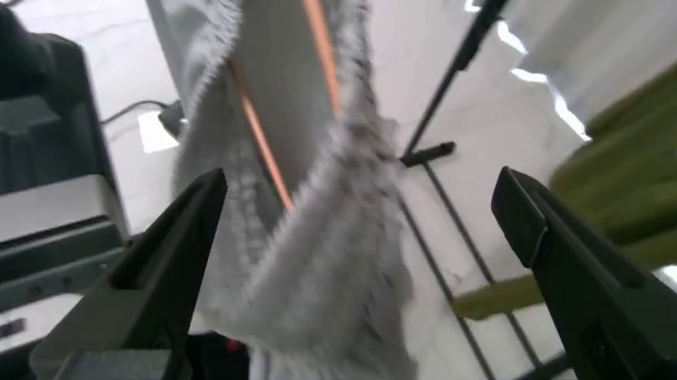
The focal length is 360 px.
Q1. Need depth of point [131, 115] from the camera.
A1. About 114.6 centimetres

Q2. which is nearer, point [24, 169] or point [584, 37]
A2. Point [24, 169]

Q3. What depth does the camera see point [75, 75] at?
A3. About 42.2 centimetres

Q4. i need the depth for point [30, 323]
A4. About 31.9 centimetres

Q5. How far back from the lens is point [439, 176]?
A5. About 120.8 centimetres

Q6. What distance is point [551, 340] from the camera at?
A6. About 101.8 centimetres

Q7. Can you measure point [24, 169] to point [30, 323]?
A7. About 15.9 centimetres

